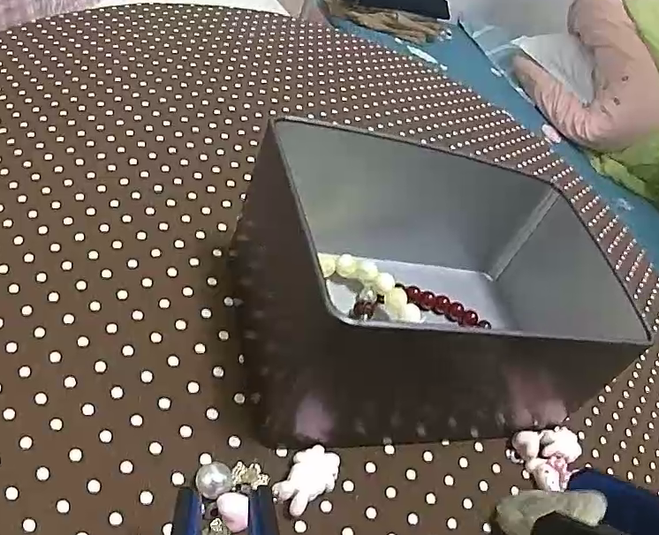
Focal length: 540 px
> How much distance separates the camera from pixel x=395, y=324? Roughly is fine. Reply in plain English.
14 centimetres from the camera.
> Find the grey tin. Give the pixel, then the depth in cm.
x=412, y=385, 16 centimetres
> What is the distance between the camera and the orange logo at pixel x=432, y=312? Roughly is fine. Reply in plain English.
I don't see the orange logo anywhere in the frame.
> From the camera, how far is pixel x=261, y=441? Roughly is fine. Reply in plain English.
18 centimetres, roughly.
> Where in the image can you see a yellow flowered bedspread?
I don't see a yellow flowered bedspread.
